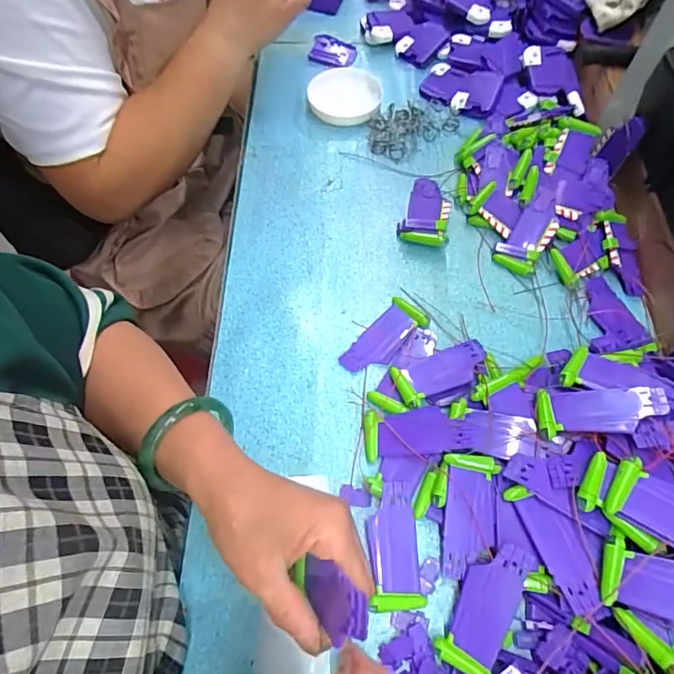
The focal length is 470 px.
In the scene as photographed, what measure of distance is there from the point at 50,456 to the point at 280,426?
194mm

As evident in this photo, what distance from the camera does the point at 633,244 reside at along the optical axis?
488mm

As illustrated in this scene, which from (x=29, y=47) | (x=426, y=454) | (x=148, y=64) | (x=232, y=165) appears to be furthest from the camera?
(x=232, y=165)

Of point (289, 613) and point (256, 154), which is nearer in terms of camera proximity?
point (289, 613)

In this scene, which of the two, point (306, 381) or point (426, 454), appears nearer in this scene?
point (426, 454)

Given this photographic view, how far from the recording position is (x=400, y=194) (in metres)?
0.536

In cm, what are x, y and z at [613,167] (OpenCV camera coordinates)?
(29.0, -17.8, 49.3)

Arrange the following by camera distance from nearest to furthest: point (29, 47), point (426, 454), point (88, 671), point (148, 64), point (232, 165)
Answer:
point (88, 671)
point (426, 454)
point (29, 47)
point (148, 64)
point (232, 165)

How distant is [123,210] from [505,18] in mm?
558

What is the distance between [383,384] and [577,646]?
0.233m

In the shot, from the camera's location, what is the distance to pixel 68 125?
18.35 inches

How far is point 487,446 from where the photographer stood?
0.374 meters

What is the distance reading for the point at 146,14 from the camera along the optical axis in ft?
1.654

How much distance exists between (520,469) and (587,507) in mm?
50

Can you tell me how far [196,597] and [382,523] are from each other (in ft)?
0.491

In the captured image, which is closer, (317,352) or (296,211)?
(317,352)

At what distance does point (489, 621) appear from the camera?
1.082 ft

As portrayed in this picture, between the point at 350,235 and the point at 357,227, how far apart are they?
14 mm

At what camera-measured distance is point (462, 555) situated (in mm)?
349

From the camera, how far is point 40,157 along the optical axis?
48.3 centimetres

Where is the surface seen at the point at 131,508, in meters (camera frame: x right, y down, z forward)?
(-0.121, 0.101, 0.280)

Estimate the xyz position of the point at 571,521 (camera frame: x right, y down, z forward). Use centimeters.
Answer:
(17.1, 13.4, 34.0)

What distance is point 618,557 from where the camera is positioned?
0.311 metres
